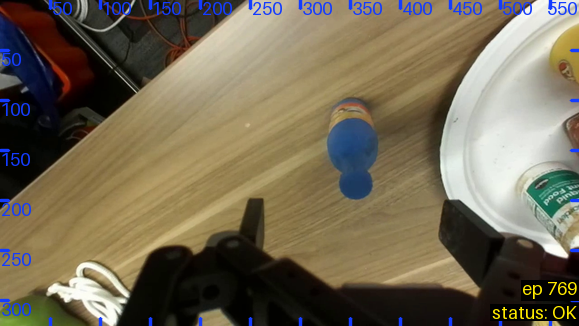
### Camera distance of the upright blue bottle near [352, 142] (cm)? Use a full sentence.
The photo places the upright blue bottle near [352, 142] at a depth of 19.5 cm.

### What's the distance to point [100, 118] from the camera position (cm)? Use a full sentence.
Point [100, 118] lies at roughly 135.9 cm from the camera.

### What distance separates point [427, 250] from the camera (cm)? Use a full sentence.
Along the camera's viewing axis, point [427, 250] is 31.4 cm out.

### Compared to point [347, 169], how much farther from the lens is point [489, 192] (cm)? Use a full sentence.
Along the optical axis, point [489, 192] is offset behind point [347, 169] by 9.7 cm.

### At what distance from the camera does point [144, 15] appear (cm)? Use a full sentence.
In camera coordinates, point [144, 15] has a depth of 133.0 cm.

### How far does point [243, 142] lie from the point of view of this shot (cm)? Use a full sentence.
The camera's distance to point [243, 142] comes out to 29.2 cm.

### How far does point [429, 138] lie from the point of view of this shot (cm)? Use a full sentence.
Point [429, 138] appears at a camera distance of 26.6 cm.

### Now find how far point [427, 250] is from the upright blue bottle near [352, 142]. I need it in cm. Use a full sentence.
The direct distance between the upright blue bottle near [352, 142] and point [427, 250] works out to 17.8 cm.

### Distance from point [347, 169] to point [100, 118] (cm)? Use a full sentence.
A string stretched from point [100, 118] to point [347, 169] would measure 144.9 cm.

